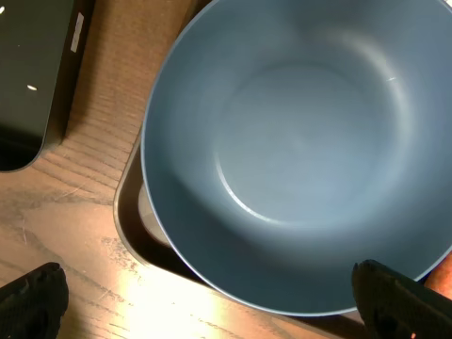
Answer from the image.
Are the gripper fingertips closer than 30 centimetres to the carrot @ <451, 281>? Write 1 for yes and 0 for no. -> 1
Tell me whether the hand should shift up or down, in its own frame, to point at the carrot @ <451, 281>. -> down
